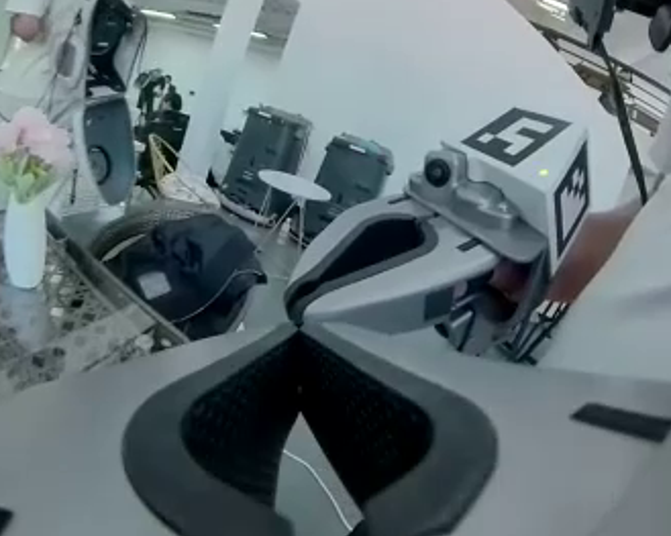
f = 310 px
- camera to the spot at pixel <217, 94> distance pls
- 2.335 meters
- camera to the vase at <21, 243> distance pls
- 0.385 meters
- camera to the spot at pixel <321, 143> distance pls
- 3.111 meters
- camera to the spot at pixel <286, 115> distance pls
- 2.572 meters
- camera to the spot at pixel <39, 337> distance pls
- 0.391 meters
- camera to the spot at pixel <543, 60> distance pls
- 2.405 meters
